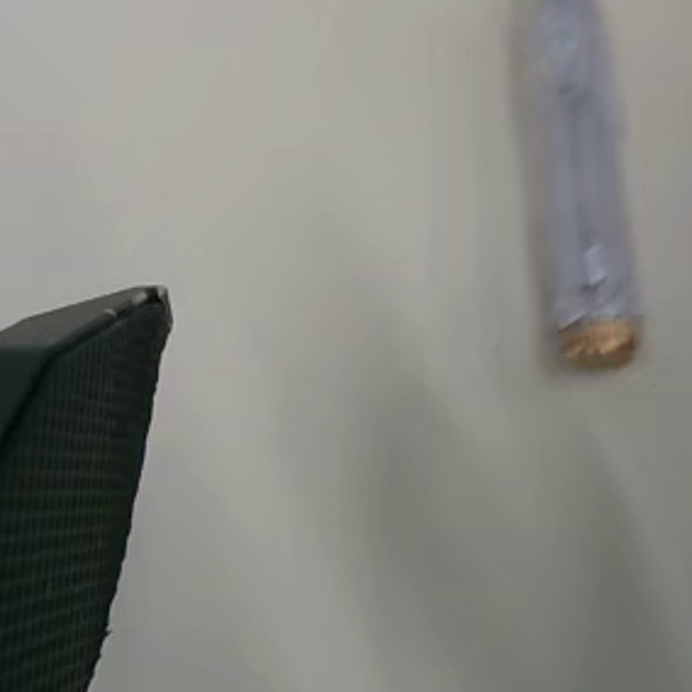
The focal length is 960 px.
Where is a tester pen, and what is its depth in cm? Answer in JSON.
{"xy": [573, 176], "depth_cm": 15.5}
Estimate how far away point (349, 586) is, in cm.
13.6
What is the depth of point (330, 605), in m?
0.14
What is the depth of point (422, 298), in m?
0.16
